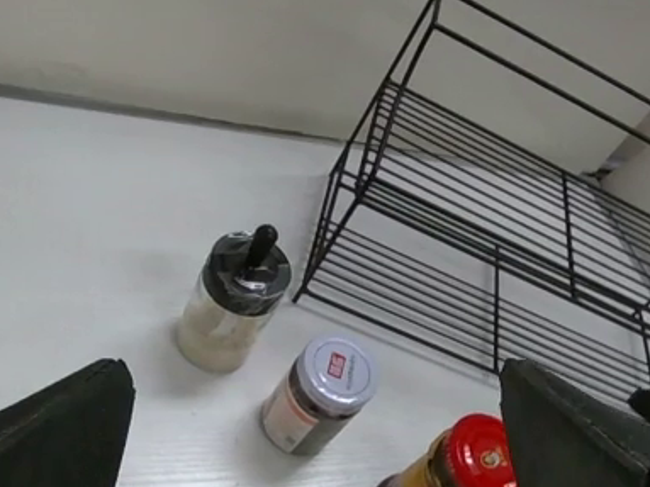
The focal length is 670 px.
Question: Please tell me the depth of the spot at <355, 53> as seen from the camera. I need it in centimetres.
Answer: 74.9 centimetres.

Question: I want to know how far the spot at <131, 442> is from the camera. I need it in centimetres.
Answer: It's 47.4 centimetres away.

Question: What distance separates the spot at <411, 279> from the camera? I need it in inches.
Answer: 27.7 inches, roughly.

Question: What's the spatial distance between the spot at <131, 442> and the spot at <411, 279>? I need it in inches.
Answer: I get 13.5 inches.

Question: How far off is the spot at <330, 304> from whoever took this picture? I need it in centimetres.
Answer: I'd say 63.3 centimetres.

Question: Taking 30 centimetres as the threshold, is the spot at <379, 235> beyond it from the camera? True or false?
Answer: True

